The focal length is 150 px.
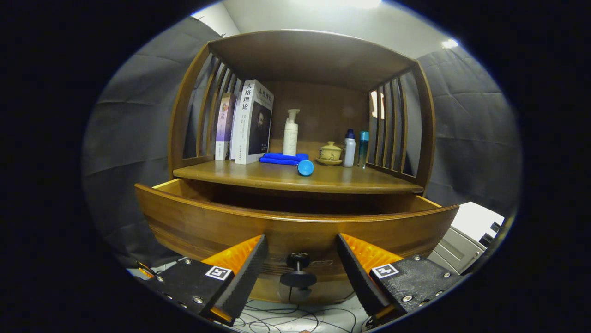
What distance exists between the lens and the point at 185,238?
0.456ft

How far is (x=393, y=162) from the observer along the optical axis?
1.262 feet

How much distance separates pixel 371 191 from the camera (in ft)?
0.795

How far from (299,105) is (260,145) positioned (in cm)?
25.4

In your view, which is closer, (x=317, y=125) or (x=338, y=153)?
(x=338, y=153)

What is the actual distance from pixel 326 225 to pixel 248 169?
24.3cm

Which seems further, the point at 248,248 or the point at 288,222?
the point at 288,222

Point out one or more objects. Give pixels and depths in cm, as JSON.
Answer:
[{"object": "countertop", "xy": [295, 178], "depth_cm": 27.6}]

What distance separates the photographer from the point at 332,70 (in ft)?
1.259

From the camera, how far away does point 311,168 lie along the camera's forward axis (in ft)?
1.021

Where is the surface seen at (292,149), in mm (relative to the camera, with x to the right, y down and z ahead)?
(-24, -85, 472)

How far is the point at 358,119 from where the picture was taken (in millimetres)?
553

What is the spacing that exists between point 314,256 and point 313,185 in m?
0.129

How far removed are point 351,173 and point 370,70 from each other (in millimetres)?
378

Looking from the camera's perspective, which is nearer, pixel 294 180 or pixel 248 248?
pixel 248 248

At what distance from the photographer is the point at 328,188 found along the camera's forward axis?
24.2cm

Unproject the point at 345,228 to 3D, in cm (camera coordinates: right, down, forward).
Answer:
(4.5, 6.3, 13.5)

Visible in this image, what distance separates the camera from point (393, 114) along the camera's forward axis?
36.6cm
